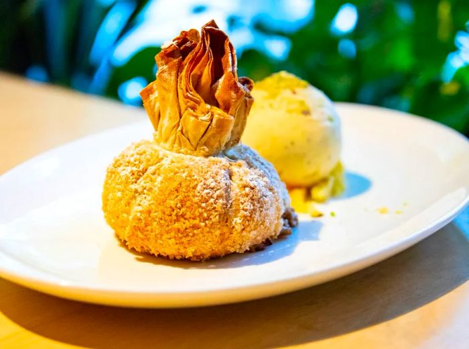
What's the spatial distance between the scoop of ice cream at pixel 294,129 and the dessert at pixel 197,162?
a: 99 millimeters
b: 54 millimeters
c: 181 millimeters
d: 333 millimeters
a: 99 millimeters
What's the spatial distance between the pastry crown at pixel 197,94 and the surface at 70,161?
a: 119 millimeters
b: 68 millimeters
a: 119 millimeters
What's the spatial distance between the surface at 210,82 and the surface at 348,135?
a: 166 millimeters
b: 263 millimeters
a: 166 millimeters
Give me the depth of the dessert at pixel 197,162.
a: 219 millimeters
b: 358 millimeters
b: 358 millimeters
